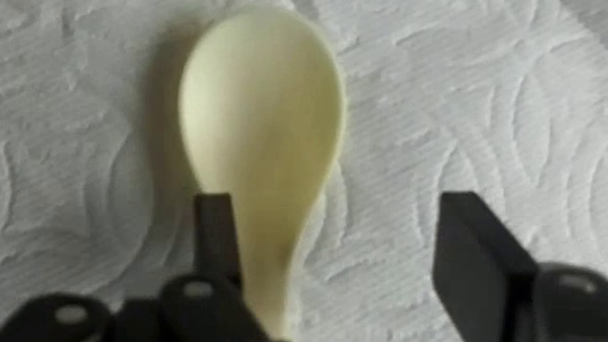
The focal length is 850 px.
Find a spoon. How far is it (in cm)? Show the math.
Position in the image: (264, 95)
Edges: (182, 150), (325, 186)
Span in the image = √((325 − 182)² + (186 − 150)²) = 147 px
True span ≈ 3.2 cm
Distance = focal length × true span ÷ span in the image = 850 × 3.2 ÷ 147 = 18.5 cm
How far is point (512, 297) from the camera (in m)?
0.132
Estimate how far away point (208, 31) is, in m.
0.185
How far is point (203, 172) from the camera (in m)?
0.181
